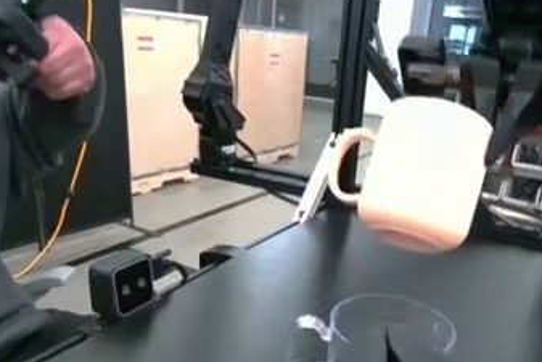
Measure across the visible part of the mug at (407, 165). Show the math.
Real span ~ 10.4 cm
Endpoints: (389, 242), (425, 97)
Apparent span = sqrt((425 - 389)**2 + (242 - 97)**2) = 149 px
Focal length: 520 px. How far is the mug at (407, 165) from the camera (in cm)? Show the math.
Distance from the camera = focal length * real span / apparent span = 520 * 10.4 / 149 = 36.3 cm
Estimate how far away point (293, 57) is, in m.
3.569
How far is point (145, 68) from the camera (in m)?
2.943
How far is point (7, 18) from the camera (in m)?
0.461
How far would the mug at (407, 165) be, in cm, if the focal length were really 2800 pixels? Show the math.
Distance from the camera = focal length * real span / apparent span = 2800 * 10.4 / 149 = 195.4 cm
